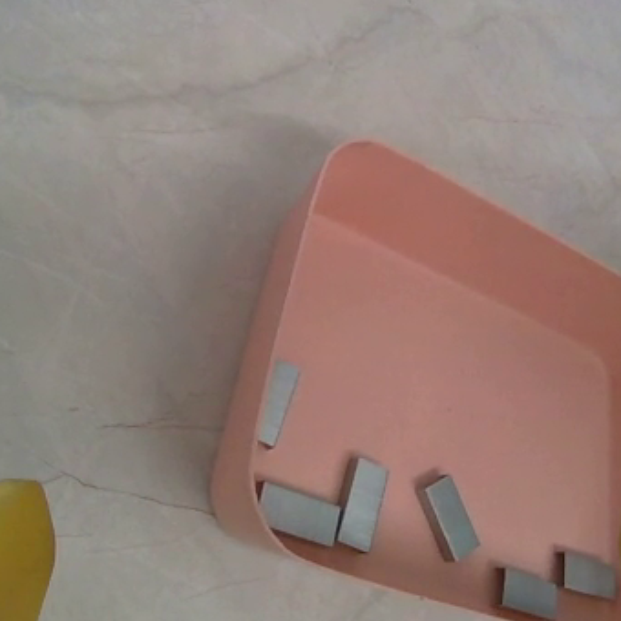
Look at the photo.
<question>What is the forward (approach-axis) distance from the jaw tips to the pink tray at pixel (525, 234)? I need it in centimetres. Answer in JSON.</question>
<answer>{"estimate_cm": 16.9}</answer>
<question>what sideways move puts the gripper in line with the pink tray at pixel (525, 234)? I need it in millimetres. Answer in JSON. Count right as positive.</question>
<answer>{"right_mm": 70}</answer>
